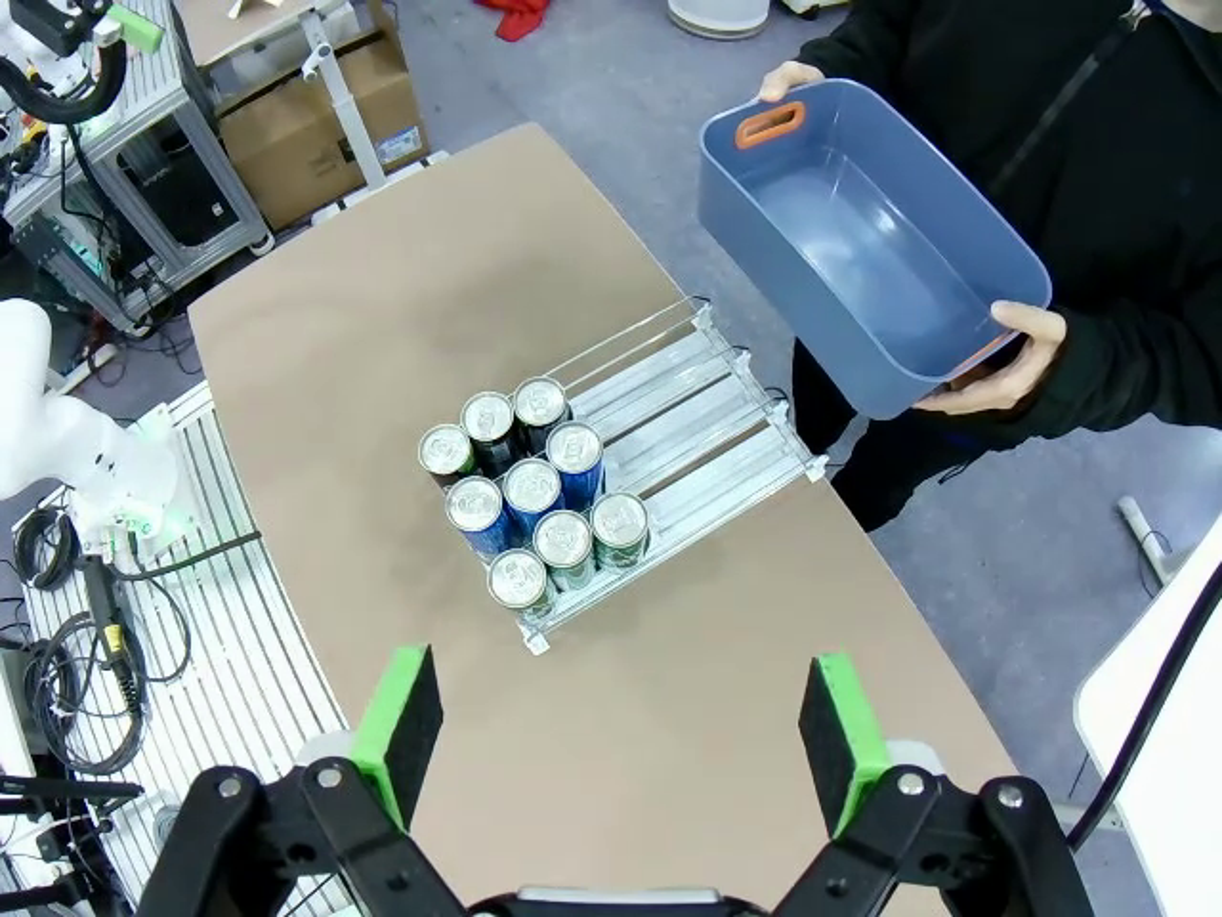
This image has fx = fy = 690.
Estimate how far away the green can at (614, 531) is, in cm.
59.1
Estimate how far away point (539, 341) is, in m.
0.818
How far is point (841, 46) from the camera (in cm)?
58.6
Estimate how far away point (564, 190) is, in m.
0.895
